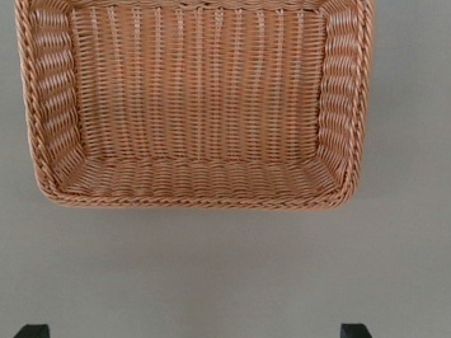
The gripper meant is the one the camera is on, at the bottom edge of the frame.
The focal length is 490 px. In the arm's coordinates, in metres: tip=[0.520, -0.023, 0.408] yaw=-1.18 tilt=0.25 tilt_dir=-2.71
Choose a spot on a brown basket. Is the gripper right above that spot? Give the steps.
Brown basket: at (188, 87)
Going straight down, the gripper lands at: (213, 83)
Offset right in the image ≈ -0.028 m
Offset up in the image ≈ -0.004 m
Image right, in the arm's axes = (cos(yaw), sin(yaw)) = (cos(-1.18), sin(-1.18)) = (0.381, -0.925)
Image up, in the arm's axes = (-sin(yaw), cos(yaw)) = (0.925, 0.381)
Move = offset right · image right + offset up · image up = -0.028 · (0.381, -0.925) + (-0.004) · (0.925, 0.381) = (-0.014, 0.024) m
Target = tip + move = (0.520, -0.023) + (-0.014, 0.024) = (0.506, 0.001) m
Distance to move = √((-0.014)² + 0.024²) = 0.028 m
Lined up (within 0.02 m)? 0.028 ≥ 0.02, so no
